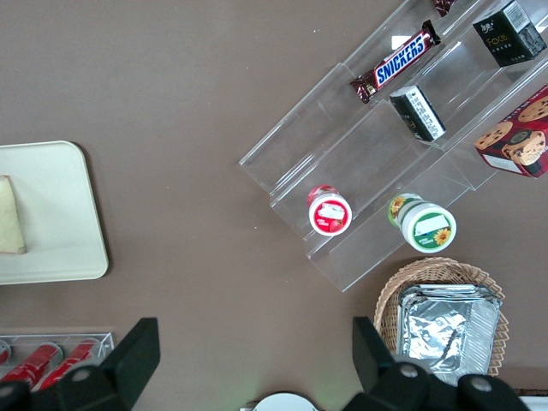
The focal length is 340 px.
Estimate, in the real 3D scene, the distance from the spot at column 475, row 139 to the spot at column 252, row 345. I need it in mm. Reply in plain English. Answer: The spot at column 475, row 139 and the spot at column 252, row 345 sit about 532 millimeters from each other.
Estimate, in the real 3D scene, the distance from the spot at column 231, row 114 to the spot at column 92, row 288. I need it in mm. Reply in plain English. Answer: The spot at column 231, row 114 and the spot at column 92, row 288 sit about 425 millimeters from each other.
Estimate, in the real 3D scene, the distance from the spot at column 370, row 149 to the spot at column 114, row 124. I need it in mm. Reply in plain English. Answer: The spot at column 370, row 149 and the spot at column 114, row 124 sit about 428 millimeters from each other.
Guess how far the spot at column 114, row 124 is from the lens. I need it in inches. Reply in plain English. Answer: Along the camera's viewing axis, the spot at column 114, row 124 is 22.4 inches out.
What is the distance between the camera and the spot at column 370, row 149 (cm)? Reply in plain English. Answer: The estimated depth of the spot at column 370, row 149 from the camera is 56.7 centimeters.
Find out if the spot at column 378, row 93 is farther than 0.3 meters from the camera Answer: Yes.
